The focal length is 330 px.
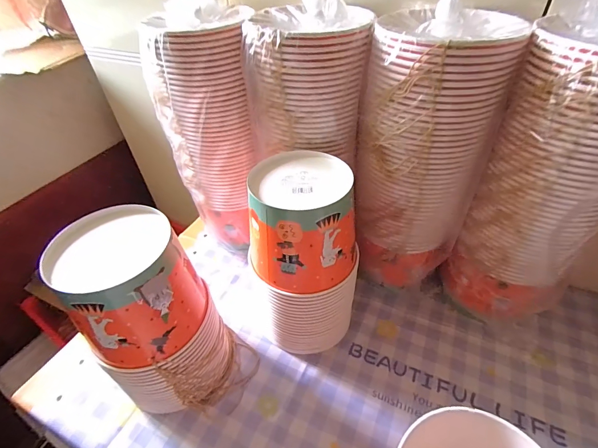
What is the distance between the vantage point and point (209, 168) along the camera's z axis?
22.07 inches

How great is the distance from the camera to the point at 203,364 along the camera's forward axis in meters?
0.46

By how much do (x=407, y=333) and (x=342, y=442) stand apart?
20.7cm

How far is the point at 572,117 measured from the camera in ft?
1.05

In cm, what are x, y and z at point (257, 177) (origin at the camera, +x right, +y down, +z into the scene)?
(-5.4, -6.0, 42.2)

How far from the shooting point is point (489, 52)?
1.091ft

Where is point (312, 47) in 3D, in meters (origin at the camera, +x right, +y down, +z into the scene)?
(0.016, -0.208, 0.385)

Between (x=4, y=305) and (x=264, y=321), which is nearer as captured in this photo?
(x=264, y=321)

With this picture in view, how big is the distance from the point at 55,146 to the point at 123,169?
305 mm

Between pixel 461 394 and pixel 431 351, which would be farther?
pixel 431 351

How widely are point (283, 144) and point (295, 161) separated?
4.2cm

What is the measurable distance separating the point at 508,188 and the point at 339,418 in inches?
15.33

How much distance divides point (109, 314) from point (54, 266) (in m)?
0.09

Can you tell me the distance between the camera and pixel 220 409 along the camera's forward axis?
0.49 m

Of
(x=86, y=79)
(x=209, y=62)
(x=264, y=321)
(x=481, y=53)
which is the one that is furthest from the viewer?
(x=86, y=79)

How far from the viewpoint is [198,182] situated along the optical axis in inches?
23.00

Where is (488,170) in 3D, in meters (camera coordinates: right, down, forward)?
(0.244, -0.069, 0.422)

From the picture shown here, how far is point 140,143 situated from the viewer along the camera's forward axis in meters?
1.11

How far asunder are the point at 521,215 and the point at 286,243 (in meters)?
0.30

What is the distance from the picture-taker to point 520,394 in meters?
0.49

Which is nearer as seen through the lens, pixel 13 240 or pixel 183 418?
pixel 183 418

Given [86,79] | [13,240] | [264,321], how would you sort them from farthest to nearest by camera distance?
[86,79], [13,240], [264,321]

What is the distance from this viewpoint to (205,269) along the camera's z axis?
695 millimetres
